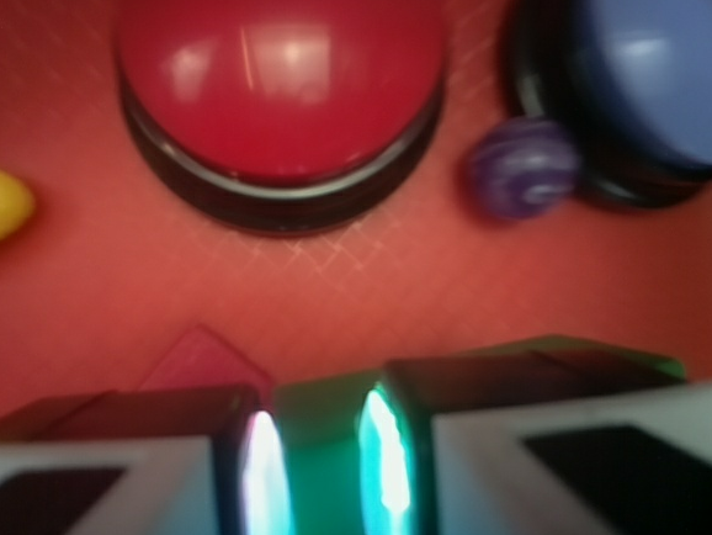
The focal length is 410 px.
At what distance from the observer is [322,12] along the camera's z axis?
78 millimetres

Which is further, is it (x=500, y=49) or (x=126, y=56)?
(x=500, y=49)

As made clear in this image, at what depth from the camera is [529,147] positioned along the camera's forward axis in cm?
10.1

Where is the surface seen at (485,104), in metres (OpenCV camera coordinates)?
(0.040, -0.050, 0.125)

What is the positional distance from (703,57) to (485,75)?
5.8 cm

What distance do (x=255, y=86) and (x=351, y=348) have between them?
0.240 ft

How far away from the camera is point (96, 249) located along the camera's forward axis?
106 millimetres

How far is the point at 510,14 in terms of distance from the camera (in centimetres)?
12.6

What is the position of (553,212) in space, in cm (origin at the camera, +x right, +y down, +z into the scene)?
(6.2, -1.7, 12.9)

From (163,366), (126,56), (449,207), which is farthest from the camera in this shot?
(449,207)

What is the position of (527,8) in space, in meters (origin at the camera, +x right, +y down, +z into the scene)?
(0.050, -0.074, 0.115)

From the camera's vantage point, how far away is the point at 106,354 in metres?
0.106

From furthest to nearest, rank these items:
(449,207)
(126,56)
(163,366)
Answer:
(449,207), (163,366), (126,56)

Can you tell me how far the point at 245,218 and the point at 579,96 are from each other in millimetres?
92

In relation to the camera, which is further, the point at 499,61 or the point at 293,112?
the point at 499,61

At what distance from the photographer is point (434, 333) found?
4.81 inches

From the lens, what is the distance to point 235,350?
0.109 metres

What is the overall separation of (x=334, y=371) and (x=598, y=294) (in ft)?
0.289

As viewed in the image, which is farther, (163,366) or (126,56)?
(163,366)

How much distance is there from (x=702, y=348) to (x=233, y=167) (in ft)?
0.547

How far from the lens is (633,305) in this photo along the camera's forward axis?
0.135m

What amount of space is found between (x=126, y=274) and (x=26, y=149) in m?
0.046

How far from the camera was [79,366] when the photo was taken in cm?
10.5
